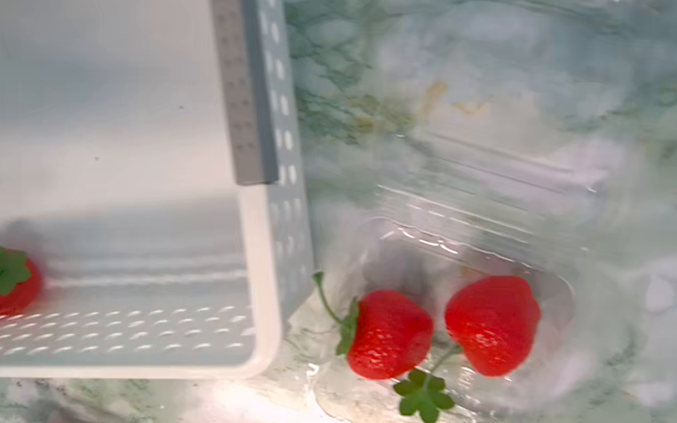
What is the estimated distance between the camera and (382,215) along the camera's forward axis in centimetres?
22.1

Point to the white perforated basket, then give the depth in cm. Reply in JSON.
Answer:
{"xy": [269, 257], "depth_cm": 15.6}

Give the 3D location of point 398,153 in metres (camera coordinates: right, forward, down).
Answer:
(0.028, 0.218, -0.025)

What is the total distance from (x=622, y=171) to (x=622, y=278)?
4.3 cm

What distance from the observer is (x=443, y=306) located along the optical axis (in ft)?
0.714

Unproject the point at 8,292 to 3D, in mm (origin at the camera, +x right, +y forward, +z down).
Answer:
(-197, 253, 45)

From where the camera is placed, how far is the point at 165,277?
249mm

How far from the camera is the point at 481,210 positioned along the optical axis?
0.211 metres

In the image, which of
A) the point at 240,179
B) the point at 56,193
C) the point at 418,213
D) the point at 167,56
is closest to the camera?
the point at 240,179

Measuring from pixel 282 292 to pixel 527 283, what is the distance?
4.51 inches

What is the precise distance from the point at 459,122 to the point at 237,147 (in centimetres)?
10.7

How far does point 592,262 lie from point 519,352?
52 mm

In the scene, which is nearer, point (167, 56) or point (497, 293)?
point (497, 293)

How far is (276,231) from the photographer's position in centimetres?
16.7

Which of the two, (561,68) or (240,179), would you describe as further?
(561,68)

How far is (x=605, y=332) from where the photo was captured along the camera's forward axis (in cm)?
20.3

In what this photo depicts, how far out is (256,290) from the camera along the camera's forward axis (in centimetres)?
15.7

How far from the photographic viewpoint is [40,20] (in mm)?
254
